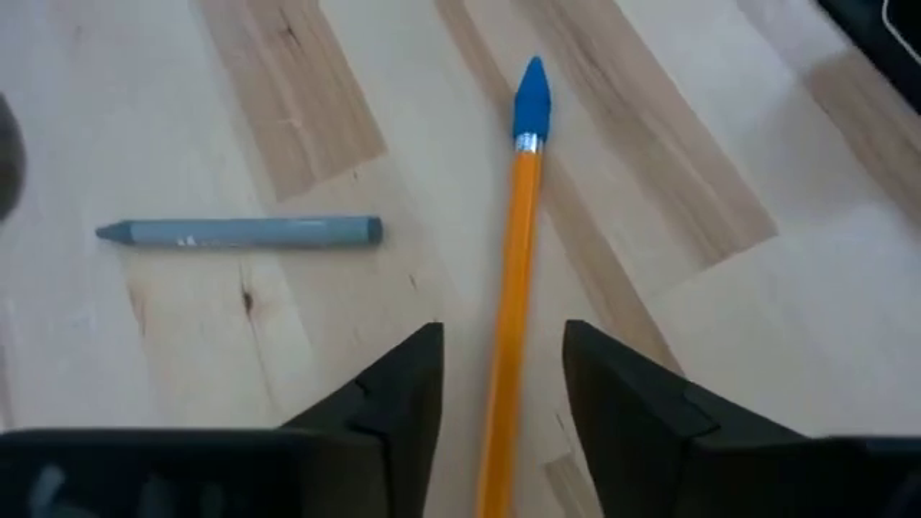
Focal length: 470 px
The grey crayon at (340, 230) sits 5.2 in from the camera.
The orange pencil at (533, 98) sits 5.4 in from the camera.
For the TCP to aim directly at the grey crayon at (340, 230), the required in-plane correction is 1.8 in left and 0.7 in up.
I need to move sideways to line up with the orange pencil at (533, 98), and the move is 0.4 in right.
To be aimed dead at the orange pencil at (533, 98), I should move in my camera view up.
